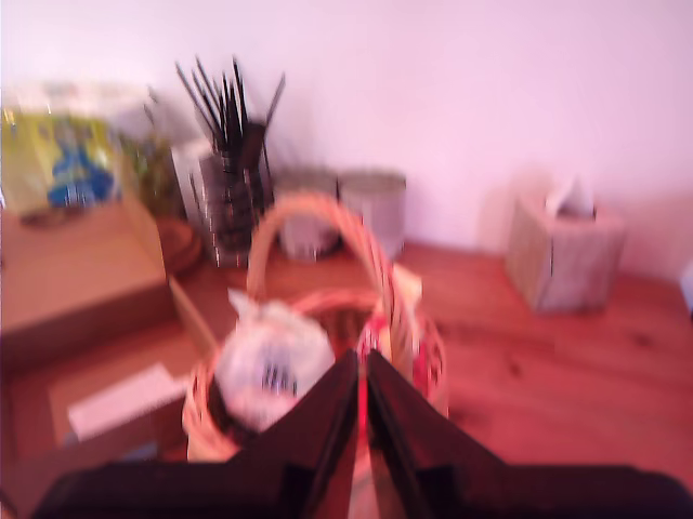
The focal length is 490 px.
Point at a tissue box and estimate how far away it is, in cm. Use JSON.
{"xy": [561, 262], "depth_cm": 58.3}
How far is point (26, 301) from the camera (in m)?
0.57
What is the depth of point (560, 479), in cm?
5.5
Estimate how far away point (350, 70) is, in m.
0.70
